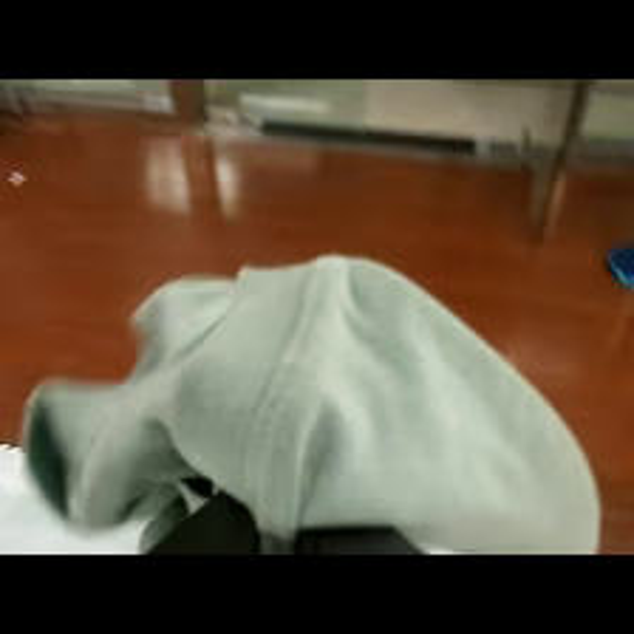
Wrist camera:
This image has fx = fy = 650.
Prompt: Find the depth of the point at (46,530).
Response: Approximately 76.0 centimetres.

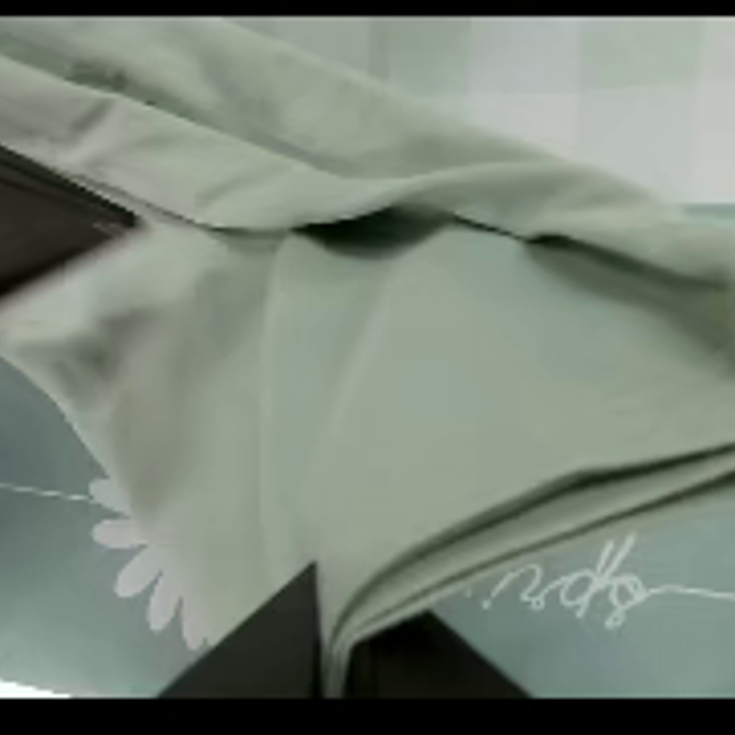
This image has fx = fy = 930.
Prompt: Find the depth of the point at (509,607).
Response: Approximately 36.5 centimetres.

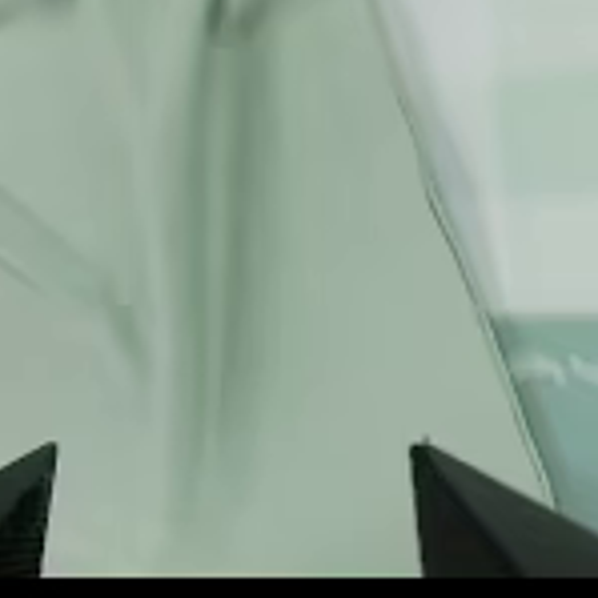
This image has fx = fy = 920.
Prompt: Find the depth of the point at (134,274).
Response: Approximately 38.1 centimetres.

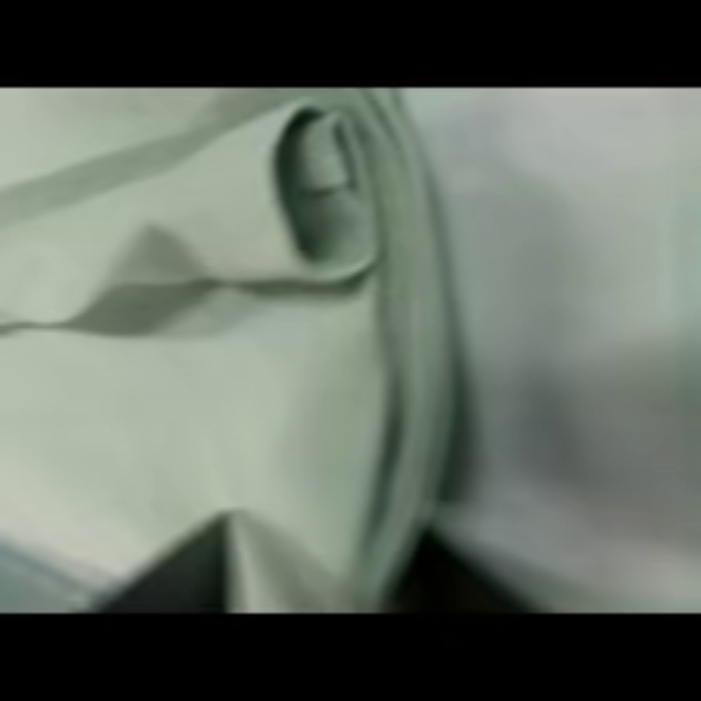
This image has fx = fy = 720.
Prompt: Find the depth of the point at (693,270).
Response: Approximately 12.4 centimetres.

